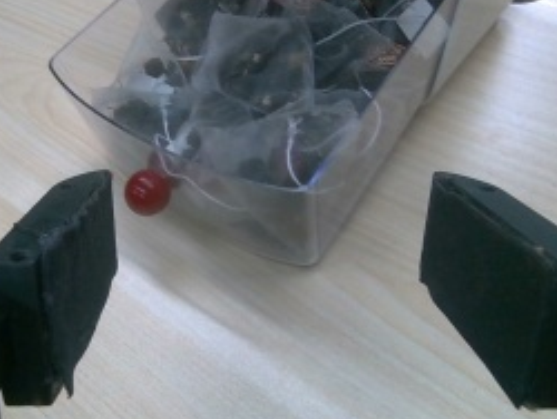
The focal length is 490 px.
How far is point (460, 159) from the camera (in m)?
0.227
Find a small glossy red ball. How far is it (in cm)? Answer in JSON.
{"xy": [148, 192], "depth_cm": 17.7}
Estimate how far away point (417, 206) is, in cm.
21.0
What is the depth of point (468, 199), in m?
0.086
